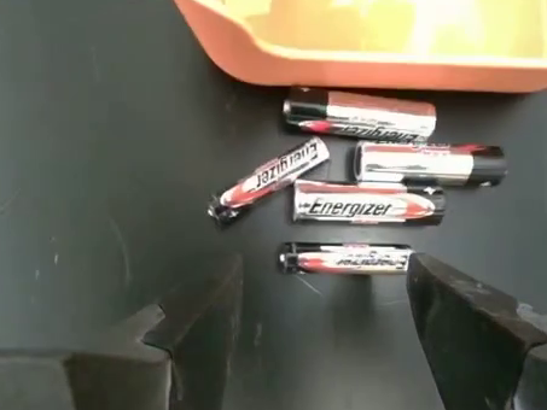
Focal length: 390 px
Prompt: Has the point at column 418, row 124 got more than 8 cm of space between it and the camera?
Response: Yes

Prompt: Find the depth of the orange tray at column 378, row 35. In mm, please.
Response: That's 144 mm.

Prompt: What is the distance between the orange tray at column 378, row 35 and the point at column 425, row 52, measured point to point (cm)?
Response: It comes to 2 cm.

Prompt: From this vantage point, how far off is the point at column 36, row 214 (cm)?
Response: 14 cm or so.

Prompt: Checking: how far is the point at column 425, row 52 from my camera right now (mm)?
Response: 144 mm from the camera.

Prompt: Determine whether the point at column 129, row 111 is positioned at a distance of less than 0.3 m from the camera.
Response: Yes

